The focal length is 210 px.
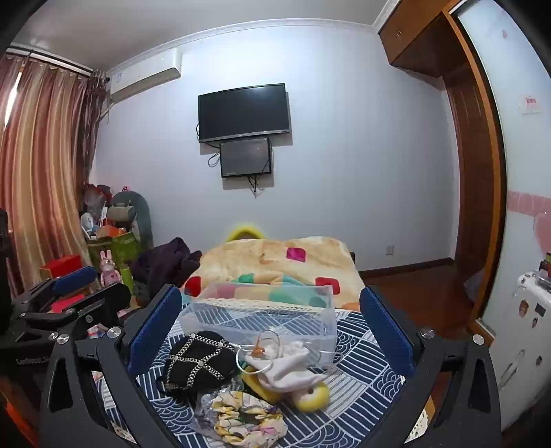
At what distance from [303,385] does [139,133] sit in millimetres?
2196

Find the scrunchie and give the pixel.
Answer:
(244, 420)

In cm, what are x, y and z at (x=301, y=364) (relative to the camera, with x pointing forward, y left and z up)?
(22.5, -4.0, -16.8)

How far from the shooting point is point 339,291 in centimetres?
64.3

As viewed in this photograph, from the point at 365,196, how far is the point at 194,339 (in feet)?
5.54

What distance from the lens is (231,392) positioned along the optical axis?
0.628 feet

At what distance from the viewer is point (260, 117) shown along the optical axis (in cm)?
147.8

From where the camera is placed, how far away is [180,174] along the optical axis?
167.3 centimetres

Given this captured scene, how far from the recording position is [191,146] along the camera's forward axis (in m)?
1.62

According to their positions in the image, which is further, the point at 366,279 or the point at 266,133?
the point at 366,279

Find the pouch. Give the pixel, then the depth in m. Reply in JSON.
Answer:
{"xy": [285, 361], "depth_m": 0.211}

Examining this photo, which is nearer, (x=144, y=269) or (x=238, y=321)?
(x=238, y=321)

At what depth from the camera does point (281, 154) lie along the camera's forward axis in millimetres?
1599

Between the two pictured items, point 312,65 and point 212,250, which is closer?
point 212,250

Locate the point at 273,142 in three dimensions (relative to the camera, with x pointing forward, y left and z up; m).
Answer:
(1.582, -0.031, 0.676)

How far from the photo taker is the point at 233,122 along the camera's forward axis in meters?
1.50

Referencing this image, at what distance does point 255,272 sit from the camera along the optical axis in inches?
30.73

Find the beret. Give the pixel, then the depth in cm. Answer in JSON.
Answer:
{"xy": [198, 358], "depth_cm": 24.3}

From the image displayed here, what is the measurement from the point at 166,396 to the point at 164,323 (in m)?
0.25

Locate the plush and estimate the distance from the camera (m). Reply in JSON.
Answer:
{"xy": [311, 396], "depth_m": 0.192}

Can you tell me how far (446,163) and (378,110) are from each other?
2.934 ft
